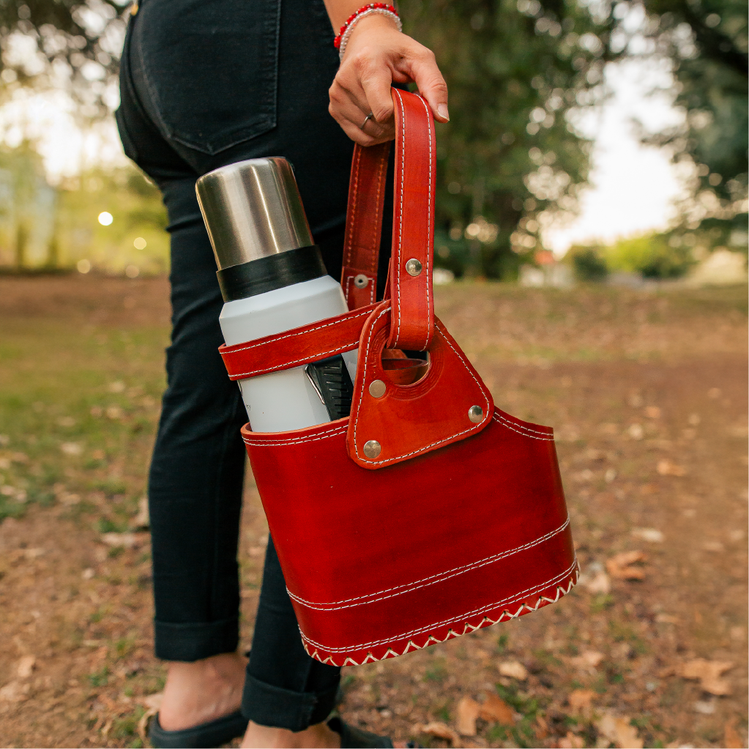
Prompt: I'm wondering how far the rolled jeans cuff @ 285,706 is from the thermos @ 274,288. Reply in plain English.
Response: 394 millimeters

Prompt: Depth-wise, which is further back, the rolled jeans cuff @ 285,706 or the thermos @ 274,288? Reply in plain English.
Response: The rolled jeans cuff is deeper.

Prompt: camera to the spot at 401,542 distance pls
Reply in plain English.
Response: About 768 millimeters from the camera.

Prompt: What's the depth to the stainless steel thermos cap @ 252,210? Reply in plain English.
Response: It's roughly 780 millimeters from the lens.

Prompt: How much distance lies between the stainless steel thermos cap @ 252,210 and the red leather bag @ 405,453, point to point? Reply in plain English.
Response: It comes to 230 millimeters.

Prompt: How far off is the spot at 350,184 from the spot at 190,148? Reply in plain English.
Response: 142 millimeters or so.

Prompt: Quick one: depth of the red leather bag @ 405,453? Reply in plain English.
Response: 757 millimeters from the camera.

